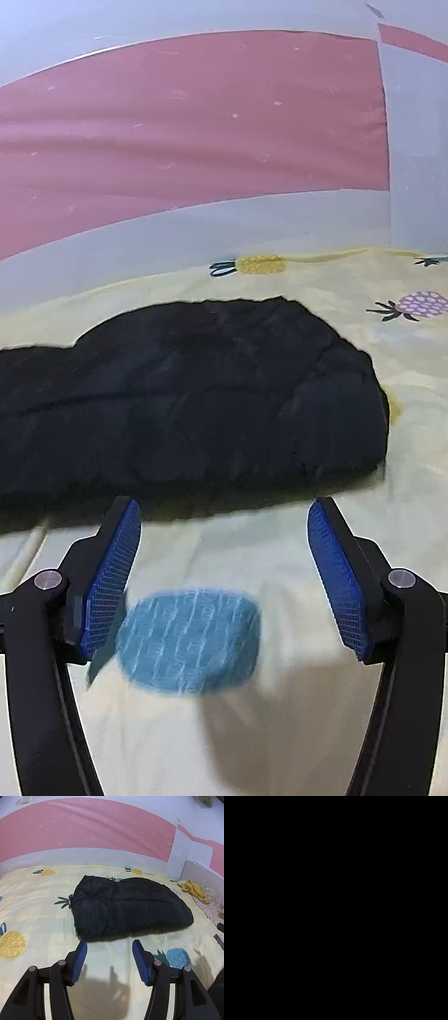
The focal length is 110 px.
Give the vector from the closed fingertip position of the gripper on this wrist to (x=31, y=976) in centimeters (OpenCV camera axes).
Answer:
(-5.4, 0.6, -8.1)

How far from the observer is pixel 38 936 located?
24.8 centimetres

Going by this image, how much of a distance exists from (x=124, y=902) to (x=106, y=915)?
6.6 centimetres

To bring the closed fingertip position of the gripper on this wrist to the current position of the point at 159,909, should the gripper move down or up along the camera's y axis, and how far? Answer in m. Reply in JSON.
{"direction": "up", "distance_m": 0.038}

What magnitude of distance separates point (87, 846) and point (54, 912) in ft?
2.04

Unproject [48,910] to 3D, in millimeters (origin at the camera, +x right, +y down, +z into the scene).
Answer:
(-239, 6, 351)

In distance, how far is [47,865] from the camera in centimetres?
69.6

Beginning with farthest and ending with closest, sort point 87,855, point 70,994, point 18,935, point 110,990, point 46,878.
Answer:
point 87,855, point 46,878, point 18,935, point 110,990, point 70,994

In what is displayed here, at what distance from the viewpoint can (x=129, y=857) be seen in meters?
0.87

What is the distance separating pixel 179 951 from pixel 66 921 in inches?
16.08

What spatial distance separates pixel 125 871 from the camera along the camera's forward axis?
86.2cm

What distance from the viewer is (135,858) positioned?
889 millimetres

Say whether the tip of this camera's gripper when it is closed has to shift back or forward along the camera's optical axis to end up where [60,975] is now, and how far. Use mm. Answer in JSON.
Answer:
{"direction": "back", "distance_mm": 73}

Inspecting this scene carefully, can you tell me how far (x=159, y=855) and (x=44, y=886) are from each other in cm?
104.8

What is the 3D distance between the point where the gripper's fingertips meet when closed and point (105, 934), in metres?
0.14

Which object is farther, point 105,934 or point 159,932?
point 159,932

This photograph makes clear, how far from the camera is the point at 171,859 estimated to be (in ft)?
3.18

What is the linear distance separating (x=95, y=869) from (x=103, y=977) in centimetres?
74.0

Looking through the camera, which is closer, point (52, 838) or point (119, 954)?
point (119, 954)

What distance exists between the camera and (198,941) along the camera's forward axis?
0.35 metres

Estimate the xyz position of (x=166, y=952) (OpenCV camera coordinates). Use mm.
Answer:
(178, 143, 288)

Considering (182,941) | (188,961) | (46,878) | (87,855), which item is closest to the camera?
(188,961)

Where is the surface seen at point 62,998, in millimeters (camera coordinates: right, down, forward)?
(-28, 50, 38)

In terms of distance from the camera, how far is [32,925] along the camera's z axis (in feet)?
0.89

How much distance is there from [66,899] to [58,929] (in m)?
0.18

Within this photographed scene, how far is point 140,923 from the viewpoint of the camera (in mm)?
285

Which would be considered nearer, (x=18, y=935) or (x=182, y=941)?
(x=18, y=935)
